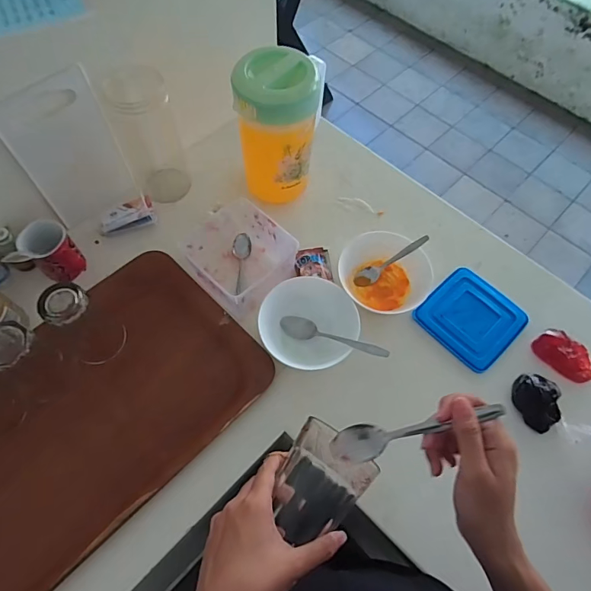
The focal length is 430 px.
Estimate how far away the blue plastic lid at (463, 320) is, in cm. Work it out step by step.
Edge pixels: (435, 288), (506, 349)
Physical size: about 14.8 cm
Apparent size = sqrt((506 - 435)^2 + (349 - 288)^2) = 94 px
Distance from the camera = focal length * physical size / apparent size = 430 * 14.8 / 94 = 67.7 cm
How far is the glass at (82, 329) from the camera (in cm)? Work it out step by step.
Edge pixels: (42, 291), (116, 357)
Physical size: about 13.4 cm
Apparent size = sqrt((116 - 42)^2 + (357 - 291)^2) = 99 px
Distance from the camera = focal length * physical size / apparent size = 430 * 13.4 / 99 = 58.2 cm
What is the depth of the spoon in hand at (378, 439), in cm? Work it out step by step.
Edge pixels: (330, 448), (505, 412)
Physical size: about 14.3 cm
Apparent size = sqrt((505 - 330)^2 + (448 - 412)^2) = 179 px
Distance from the camera = focal length * physical size / apparent size = 430 * 14.3 / 179 = 34.4 cm
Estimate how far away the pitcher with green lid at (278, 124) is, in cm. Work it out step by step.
Edge pixels: (281, 45), (266, 202)
Physical size: about 25.8 cm
Apparent size = sqrt((281 - 266)^2 + (202 - 45)^2) = 158 px
Distance from the camera = focal length * physical size / apparent size = 430 * 25.8 / 158 = 70.2 cm
